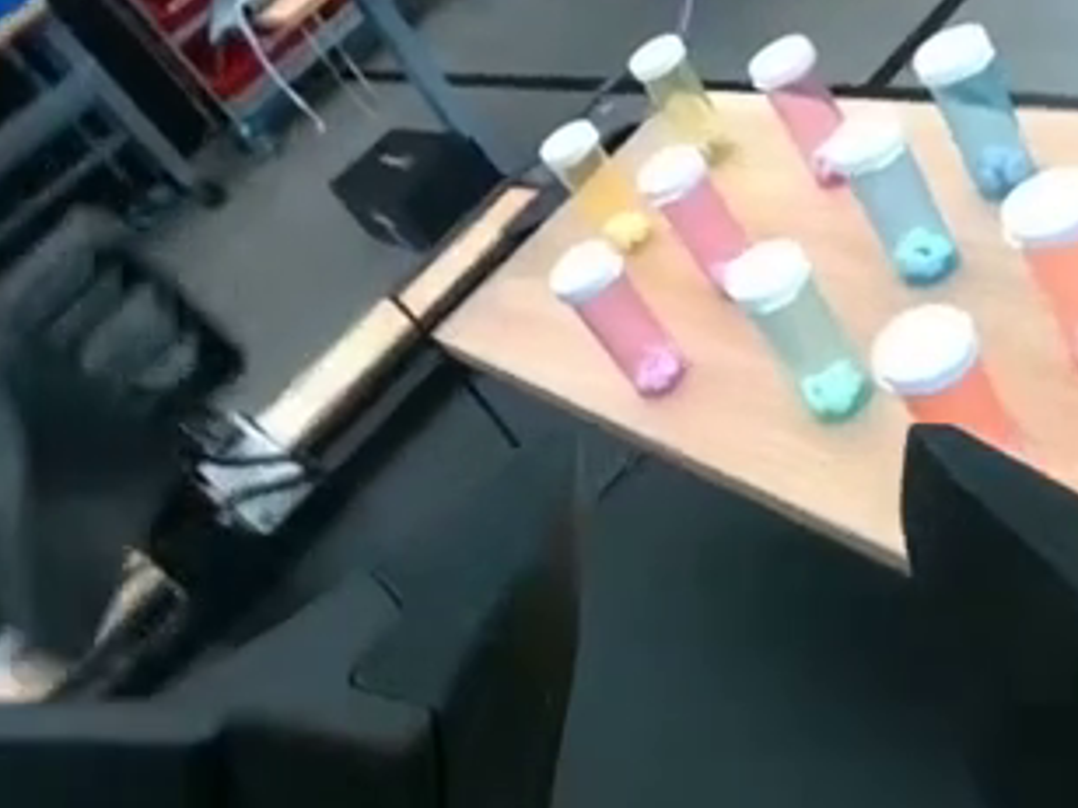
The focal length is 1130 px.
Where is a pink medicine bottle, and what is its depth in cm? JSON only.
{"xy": [593, 285], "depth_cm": 41.0}
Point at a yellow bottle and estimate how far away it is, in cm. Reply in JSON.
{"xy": [663, 71], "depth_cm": 52.3}
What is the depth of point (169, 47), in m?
4.250
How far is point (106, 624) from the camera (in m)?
0.233
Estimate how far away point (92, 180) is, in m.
4.183
